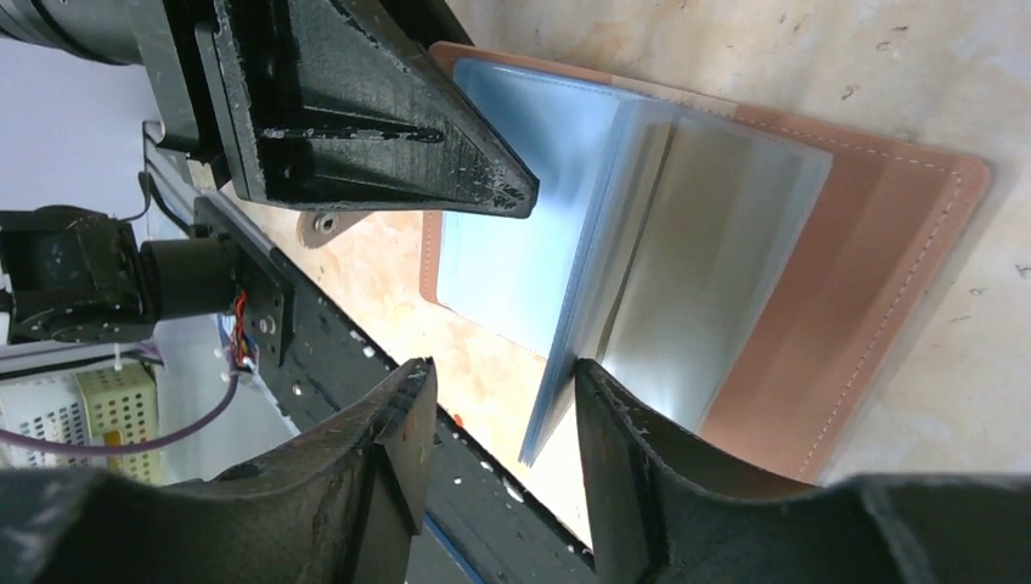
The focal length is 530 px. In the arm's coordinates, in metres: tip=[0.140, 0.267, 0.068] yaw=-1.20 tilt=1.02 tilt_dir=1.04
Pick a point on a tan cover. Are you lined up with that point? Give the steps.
Tan cover: pixel (903, 189)
Where the gripper would land, going straight down: (615, 338)
Offset right in the image: about 0.081 m
Offset up in the image: about 0.049 m
Image right, in the arm's axes = (cos(yaw), sin(yaw)) = (cos(-1.20), sin(-1.20)) = (0.362, -0.932)
Image up, in the arm's axes = (-sin(yaw), cos(yaw)) = (0.932, 0.362)
Move = offset right * image right + offset up * image up = 0.081 * (0.362, -0.932) + 0.049 * (0.932, 0.362) = (0.075, -0.058) m
New position = tip + move = (0.140, 0.267) + (0.075, -0.058) = (0.215, 0.209) m
Distance to move = sqrt(0.075^2 + (-0.058)^2) = 0.095 m
Lined up (within 0.02 m)? 0.095 >= 0.02, so no
